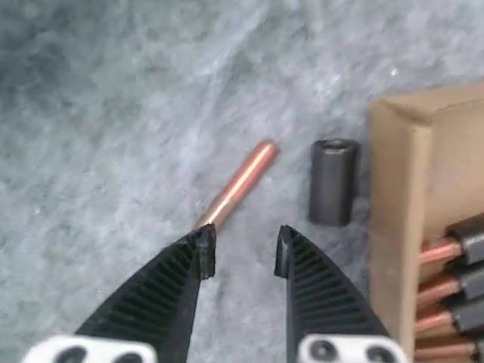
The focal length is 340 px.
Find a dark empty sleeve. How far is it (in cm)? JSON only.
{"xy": [333, 182], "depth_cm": 13.5}
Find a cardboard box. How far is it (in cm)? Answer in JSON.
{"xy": [393, 190], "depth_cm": 12.2}
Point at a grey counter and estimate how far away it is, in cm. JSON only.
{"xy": [114, 91], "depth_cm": 12.8}
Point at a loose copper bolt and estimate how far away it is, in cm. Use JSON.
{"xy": [238, 182], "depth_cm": 14.0}
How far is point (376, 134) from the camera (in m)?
0.14
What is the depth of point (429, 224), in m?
0.16
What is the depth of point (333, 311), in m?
0.09
